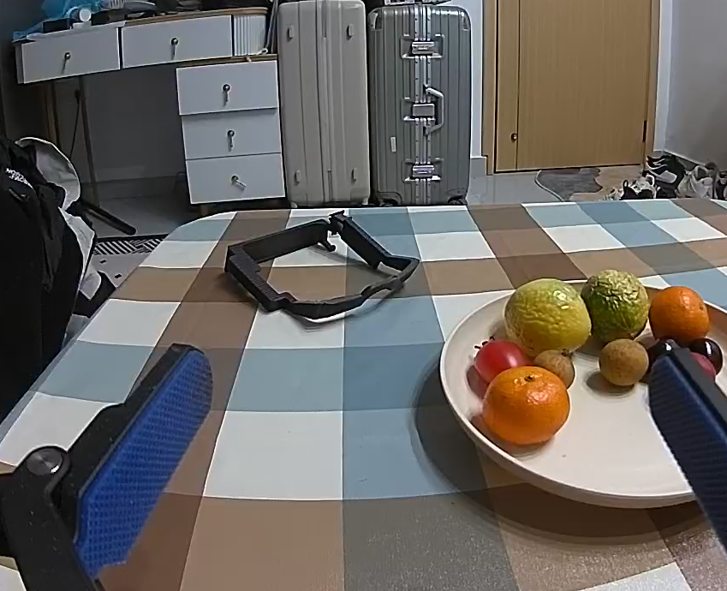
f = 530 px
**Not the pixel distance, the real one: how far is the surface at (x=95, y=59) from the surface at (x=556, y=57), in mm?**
Straight-line distance, the surface at (x=95, y=59) to the surface at (x=556, y=57): 1954mm.

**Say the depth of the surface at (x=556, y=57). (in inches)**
The surface at (x=556, y=57) lies at roughly 84.0in from the camera.

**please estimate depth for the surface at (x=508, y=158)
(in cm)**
The estimated depth of the surface at (x=508, y=158) from the camera is 234.3cm.

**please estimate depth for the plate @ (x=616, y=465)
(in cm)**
The camera is separated from the plate @ (x=616, y=465) by 22.4cm.

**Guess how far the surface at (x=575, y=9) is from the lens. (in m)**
The depth of the surface at (x=575, y=9) is 2.025m.

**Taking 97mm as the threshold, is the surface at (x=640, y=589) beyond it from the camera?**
Yes.

